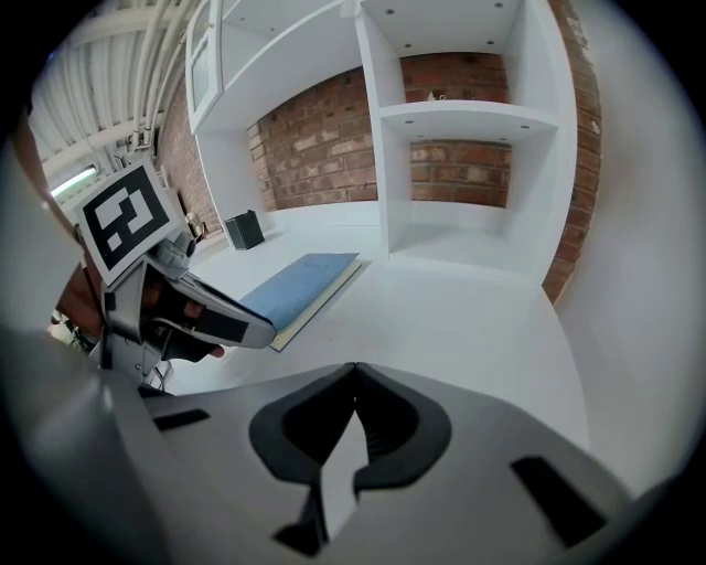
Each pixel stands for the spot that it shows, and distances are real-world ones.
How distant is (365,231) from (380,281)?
277 millimetres

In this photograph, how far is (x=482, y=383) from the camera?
0.386 ft

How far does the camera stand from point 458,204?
15.25 inches

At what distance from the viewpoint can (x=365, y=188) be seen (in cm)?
55.3

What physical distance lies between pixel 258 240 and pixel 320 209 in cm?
26.3

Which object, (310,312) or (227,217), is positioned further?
(227,217)

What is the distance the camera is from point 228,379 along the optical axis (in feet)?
0.491

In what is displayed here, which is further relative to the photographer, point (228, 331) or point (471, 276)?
point (471, 276)

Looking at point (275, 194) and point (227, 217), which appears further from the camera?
point (275, 194)

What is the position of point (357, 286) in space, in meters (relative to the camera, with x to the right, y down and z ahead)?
(0.003, 0.007, 0.268)

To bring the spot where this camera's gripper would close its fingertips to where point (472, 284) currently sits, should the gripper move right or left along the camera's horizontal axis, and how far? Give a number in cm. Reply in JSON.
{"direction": "right", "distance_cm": 19.1}

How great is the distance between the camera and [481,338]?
15.7cm

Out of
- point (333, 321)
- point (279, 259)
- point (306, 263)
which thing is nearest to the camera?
point (333, 321)

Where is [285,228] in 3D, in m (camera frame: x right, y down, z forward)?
(-0.319, -0.239, 0.698)

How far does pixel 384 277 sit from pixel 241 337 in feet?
0.721

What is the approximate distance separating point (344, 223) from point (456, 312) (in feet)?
1.615

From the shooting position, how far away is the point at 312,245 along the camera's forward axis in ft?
1.488

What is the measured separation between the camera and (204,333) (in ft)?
0.324

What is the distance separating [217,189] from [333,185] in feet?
1.605

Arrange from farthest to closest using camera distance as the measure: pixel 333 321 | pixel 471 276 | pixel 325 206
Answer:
pixel 325 206
pixel 471 276
pixel 333 321

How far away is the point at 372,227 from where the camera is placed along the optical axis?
1.702ft

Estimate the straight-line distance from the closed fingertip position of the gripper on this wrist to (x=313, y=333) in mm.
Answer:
102

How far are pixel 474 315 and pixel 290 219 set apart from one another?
2.441 ft

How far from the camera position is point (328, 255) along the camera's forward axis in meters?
0.354

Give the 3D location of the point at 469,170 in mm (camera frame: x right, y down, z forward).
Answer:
(324, -321, 372)

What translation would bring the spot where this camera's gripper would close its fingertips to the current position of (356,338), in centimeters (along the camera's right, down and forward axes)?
(0.8, 1.1, 7.9)

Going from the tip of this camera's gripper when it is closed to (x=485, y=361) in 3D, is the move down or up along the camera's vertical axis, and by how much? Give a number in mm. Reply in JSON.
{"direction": "down", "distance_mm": 26}
